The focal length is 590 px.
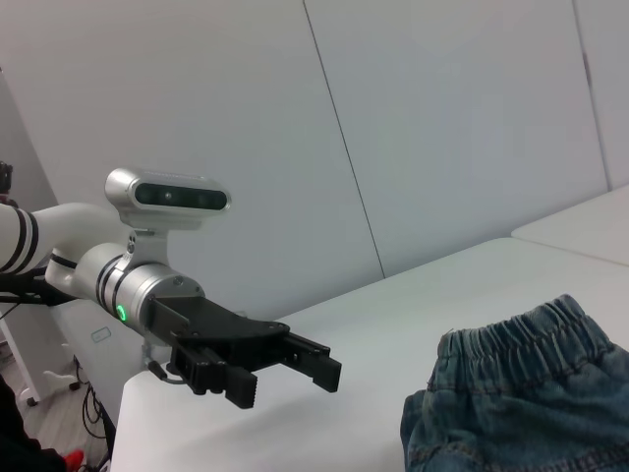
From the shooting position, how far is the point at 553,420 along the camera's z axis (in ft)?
1.131

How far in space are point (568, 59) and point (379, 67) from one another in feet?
0.961

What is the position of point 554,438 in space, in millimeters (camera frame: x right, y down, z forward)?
(136, 117, 350)

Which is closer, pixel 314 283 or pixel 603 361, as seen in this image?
pixel 603 361

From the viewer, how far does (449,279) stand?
0.793 meters

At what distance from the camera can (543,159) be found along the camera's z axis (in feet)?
3.025

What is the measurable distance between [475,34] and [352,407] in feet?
1.880

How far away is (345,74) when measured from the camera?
82.7 cm

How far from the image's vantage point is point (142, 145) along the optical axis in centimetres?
78.3

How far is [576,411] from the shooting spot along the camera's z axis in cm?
33.9

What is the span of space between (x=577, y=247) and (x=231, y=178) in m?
0.463

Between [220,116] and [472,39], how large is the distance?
14.74 inches

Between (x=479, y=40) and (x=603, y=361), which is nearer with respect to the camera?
(x=603, y=361)

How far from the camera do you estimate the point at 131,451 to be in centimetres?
60.1

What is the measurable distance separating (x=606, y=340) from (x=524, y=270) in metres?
0.404

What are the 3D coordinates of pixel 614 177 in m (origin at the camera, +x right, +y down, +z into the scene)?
(0.467, -0.095, 0.956)

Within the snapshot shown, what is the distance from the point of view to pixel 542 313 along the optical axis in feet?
1.143

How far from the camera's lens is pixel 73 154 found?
0.767 m

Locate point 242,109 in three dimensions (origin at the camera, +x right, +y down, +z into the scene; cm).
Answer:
(-10.6, -17.3, 80.4)

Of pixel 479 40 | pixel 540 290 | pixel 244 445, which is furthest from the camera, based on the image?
pixel 479 40

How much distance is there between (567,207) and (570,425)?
0.674 metres

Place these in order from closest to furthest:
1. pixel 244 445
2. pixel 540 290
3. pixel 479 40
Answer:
pixel 244 445
pixel 540 290
pixel 479 40
